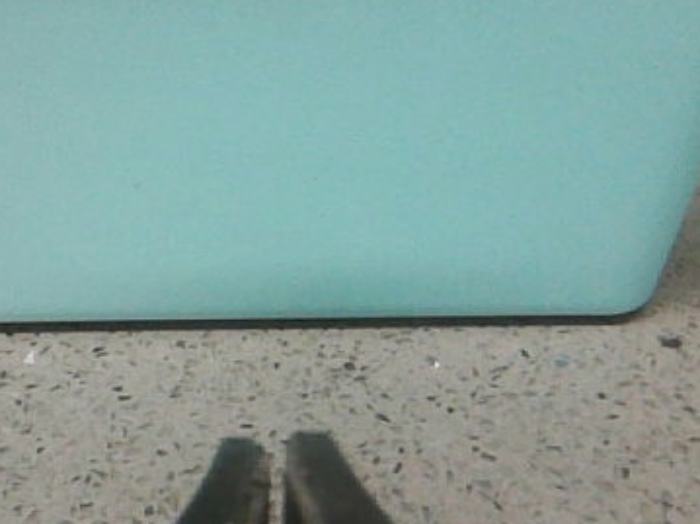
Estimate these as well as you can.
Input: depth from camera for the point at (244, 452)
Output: 10.7 centimetres.
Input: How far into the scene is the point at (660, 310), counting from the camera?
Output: 23.3 centimetres.
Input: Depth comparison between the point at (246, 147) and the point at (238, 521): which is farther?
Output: The point at (246, 147).
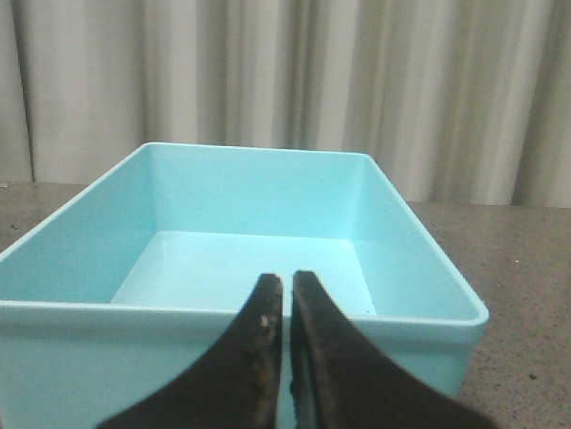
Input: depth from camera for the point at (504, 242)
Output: 57.3 centimetres.
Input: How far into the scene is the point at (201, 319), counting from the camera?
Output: 20.9 centimetres.
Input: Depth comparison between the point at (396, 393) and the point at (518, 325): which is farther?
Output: The point at (518, 325).
